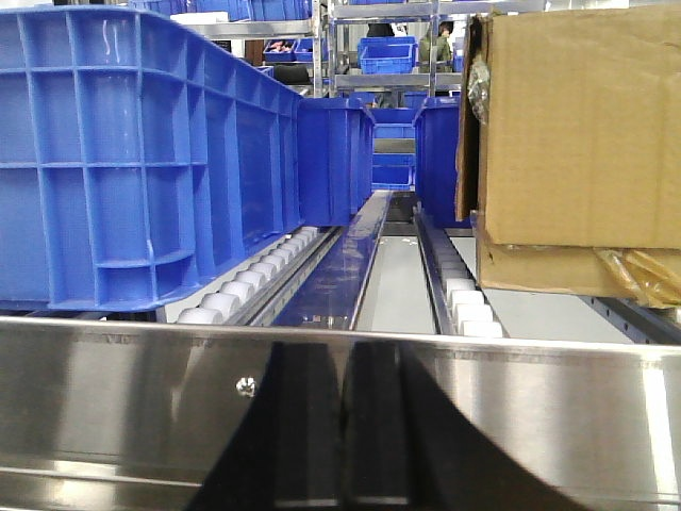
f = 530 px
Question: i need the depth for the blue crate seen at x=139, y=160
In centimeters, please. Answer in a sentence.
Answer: Looking through the camera, the blue crate seen at x=139, y=160 is about 29.2 cm away.

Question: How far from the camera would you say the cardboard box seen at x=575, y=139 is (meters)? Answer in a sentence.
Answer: The distance from the camera to the cardboard box seen at x=575, y=139 is 0.357 m.

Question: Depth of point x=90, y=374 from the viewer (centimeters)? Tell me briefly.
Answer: Measured from the camera, point x=90, y=374 is 22.7 cm away.

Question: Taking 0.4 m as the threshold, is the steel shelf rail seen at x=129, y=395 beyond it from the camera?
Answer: no

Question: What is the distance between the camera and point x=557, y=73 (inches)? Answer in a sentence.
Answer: From where the picture was taken, point x=557, y=73 is about 13.9 in away.

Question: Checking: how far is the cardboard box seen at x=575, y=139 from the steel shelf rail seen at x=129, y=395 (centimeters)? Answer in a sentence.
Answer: The distance from the cardboard box seen at x=575, y=139 to the steel shelf rail seen at x=129, y=395 is 31.0 cm.

